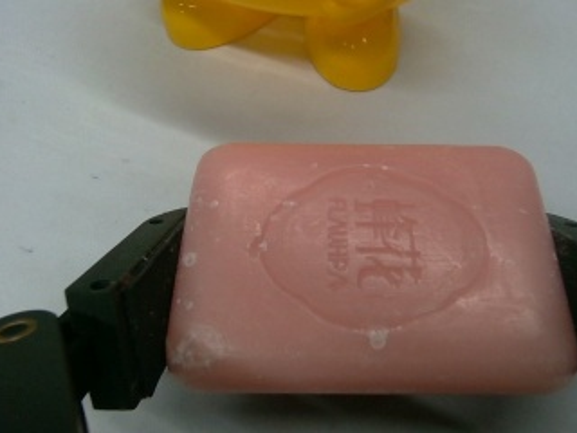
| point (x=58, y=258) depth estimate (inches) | 4.5 |
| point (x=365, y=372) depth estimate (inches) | 2.5 |
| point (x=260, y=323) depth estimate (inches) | 2.7 |
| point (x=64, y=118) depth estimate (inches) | 5.4 |
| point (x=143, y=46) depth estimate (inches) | 6.0 |
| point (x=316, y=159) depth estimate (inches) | 3.2 |
